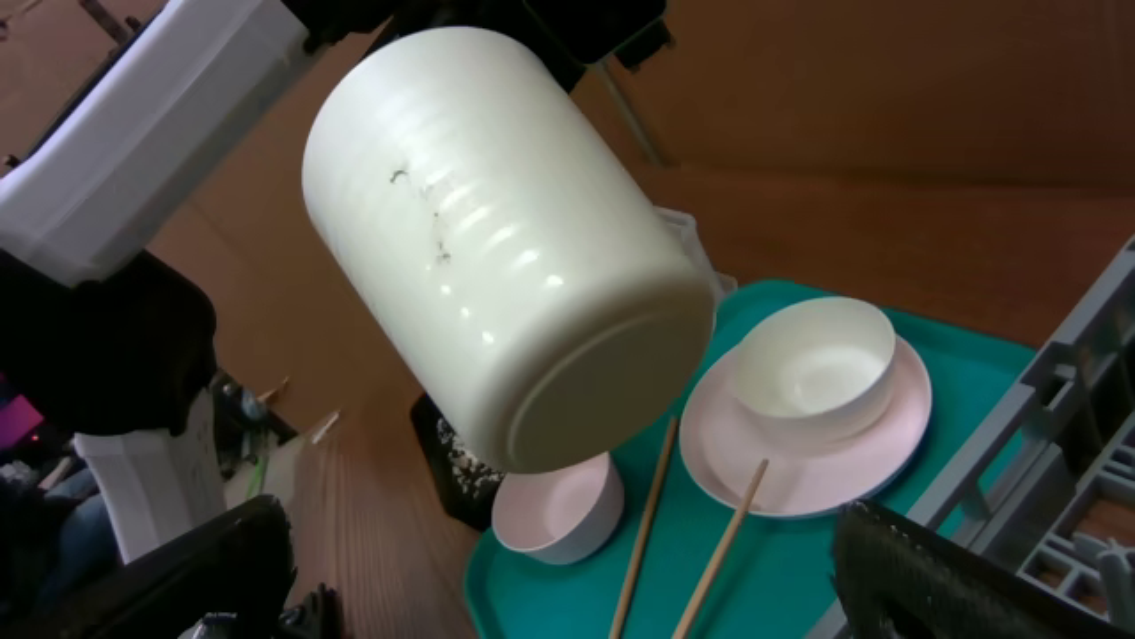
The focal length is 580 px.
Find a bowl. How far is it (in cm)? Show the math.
Location: (557, 508)
Edges: (493, 529), (623, 500)
Size in pixels = √((623 − 493)² + (529 − 500)²) = 133 px
Real size ≈ 11.3 cm
Depth = focal length × real size / size in pixels = 580 × 11.3 / 133 = 49.3 cm
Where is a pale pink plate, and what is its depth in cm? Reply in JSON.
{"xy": [818, 478], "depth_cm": 39.7}
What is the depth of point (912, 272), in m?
0.50
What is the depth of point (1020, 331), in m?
0.40
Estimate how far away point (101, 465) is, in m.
0.33
